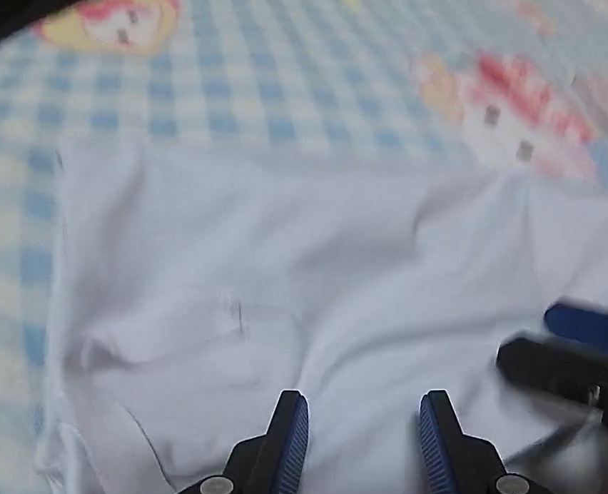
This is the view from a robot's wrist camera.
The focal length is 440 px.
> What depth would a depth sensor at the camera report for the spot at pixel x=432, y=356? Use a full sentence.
In camera coordinates, the spot at pixel x=432, y=356 has a depth of 14.8 cm.
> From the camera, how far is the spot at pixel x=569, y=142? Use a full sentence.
The range from the camera to the spot at pixel x=569, y=142 is 30.9 cm.
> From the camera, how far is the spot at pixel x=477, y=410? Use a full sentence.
From the lens, the spot at pixel x=477, y=410 is about 13.7 cm away.
